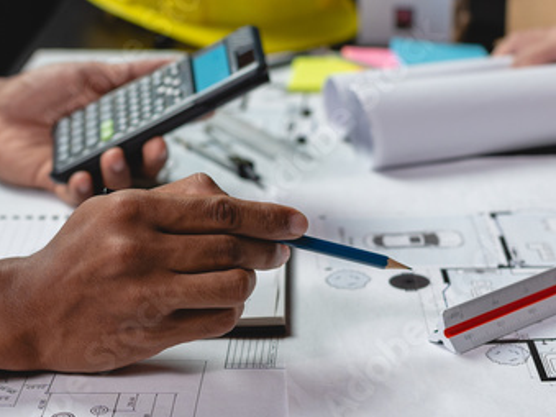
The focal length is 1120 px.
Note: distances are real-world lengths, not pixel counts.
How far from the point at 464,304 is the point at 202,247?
0.60 feet

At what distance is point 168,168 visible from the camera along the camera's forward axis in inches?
42.8

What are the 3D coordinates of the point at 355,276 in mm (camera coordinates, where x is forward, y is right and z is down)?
(871, 59, 52)

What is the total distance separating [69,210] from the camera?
1.00m

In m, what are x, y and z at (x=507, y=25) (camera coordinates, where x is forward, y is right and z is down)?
(1.43, 0.29, -0.23)

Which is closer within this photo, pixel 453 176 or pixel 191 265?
pixel 191 265

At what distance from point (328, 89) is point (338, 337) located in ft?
1.36

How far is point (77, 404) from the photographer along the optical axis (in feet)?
2.32

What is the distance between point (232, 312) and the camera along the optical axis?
2.43ft

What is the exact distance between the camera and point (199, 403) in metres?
0.71

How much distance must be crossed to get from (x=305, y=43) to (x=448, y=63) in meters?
0.28

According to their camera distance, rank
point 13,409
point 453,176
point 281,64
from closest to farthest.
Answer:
point 13,409
point 453,176
point 281,64

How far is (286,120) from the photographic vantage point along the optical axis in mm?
1201

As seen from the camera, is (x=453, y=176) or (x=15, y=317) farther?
(x=453, y=176)

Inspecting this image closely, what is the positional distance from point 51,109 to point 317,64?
36 cm

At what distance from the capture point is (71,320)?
2.34ft

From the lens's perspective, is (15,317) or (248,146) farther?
(248,146)

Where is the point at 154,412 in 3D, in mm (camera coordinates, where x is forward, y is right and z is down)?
(698, -77, 127)

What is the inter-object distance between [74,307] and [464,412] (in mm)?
251

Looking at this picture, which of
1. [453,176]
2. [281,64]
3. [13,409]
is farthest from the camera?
[281,64]

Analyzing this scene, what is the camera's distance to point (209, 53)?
3.35 ft

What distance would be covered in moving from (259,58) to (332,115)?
0.22 m

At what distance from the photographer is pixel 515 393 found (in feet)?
2.32
